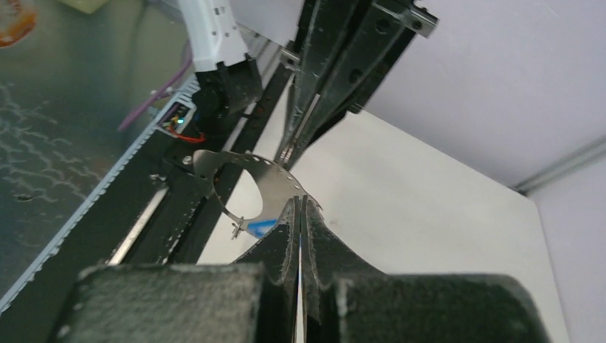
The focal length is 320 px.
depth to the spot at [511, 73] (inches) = 26
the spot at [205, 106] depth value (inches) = 18
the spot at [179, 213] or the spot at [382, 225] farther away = spot at [382, 225]
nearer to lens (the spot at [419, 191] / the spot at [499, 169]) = spot at [419, 191]
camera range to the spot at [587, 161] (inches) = 29
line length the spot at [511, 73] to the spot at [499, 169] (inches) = 11
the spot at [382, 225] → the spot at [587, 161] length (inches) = 21
